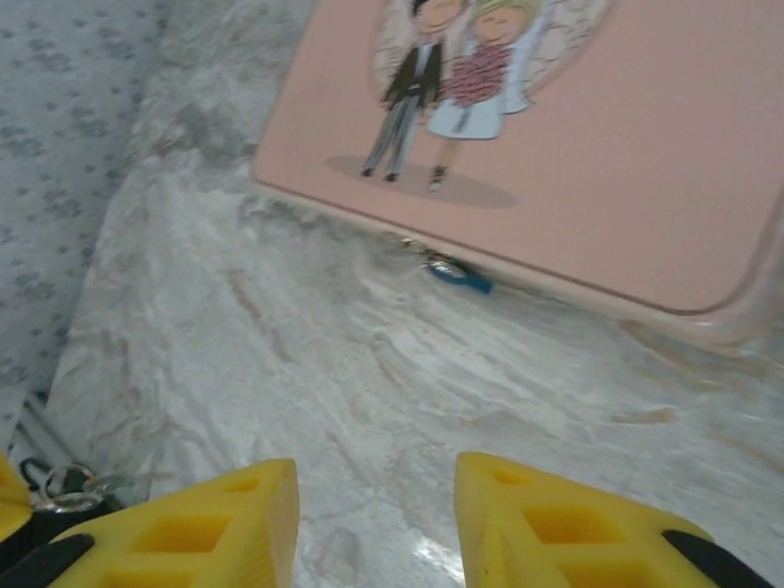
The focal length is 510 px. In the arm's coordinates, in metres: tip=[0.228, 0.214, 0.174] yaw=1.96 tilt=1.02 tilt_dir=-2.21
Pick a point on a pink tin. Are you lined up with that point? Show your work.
Pink tin: at (603, 132)
Going straight down, the gripper lands at: (624, 477)
Gap right in the picture ~ 0.038 m (measured in the arm's xy plane; from this camera angle, the point appears left of the landing spot)
Gap up in the picture ~ 0.100 m
Picture right, in the arm's axes = (cos(yaw), sin(yaw)) = (cos(1.96), sin(1.96)) = (-0.379, 0.925)
Picture up, in the arm's axes = (-sin(yaw), cos(yaw)) = (-0.925, -0.379)
Move = gap right * picture right + gap up * picture up = 0.038 * (-0.379, 0.925) + 0.100 * (-0.925, -0.379) = (-0.107, -0.003) m
Goal = tip + move = (0.228, 0.214) + (-0.107, -0.003) = (0.121, 0.211) m
Distance to move = sqrt((-0.107)**2 + (-0.003)**2) = 0.107 m
Lined up (within 0.02 m)? 0.107 >= 0.02, so no
